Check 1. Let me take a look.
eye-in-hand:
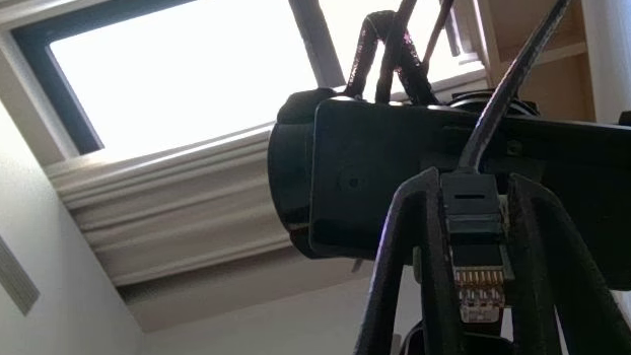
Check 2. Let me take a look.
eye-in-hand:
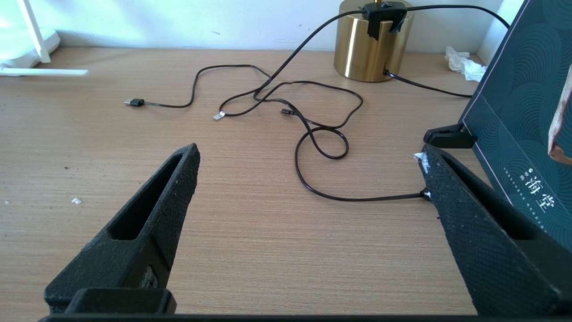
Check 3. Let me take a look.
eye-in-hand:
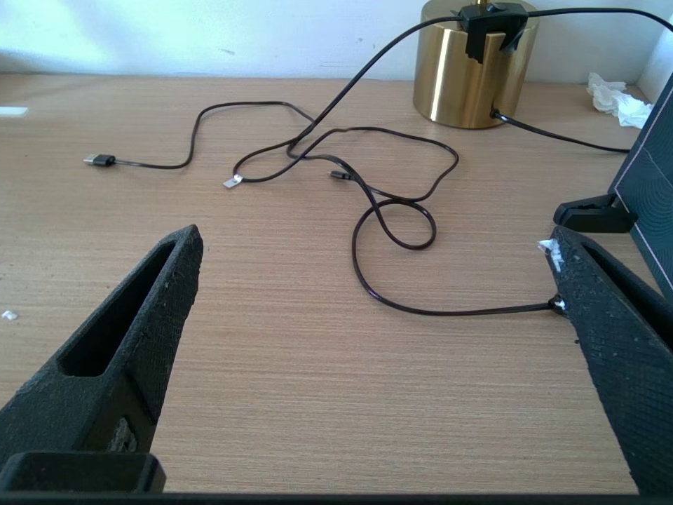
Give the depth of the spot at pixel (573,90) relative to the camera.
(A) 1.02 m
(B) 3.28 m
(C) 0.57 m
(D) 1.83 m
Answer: C
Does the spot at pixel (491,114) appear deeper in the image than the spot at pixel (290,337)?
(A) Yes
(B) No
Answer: A
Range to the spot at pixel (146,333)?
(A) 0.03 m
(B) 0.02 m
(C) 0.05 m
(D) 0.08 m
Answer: D
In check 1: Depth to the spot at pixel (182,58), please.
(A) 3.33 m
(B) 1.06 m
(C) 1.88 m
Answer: A
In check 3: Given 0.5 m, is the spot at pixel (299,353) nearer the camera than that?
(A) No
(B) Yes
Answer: B
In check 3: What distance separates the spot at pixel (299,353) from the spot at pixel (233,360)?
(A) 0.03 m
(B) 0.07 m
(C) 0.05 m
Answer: C
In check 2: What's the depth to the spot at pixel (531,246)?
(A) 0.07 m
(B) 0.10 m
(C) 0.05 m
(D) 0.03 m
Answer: A
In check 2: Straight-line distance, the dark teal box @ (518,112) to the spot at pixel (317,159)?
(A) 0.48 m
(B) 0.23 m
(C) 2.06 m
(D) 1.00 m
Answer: B
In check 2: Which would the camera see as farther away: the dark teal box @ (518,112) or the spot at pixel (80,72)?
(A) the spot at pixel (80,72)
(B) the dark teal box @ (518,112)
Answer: A
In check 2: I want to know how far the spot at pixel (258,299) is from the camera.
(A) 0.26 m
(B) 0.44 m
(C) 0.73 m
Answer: A
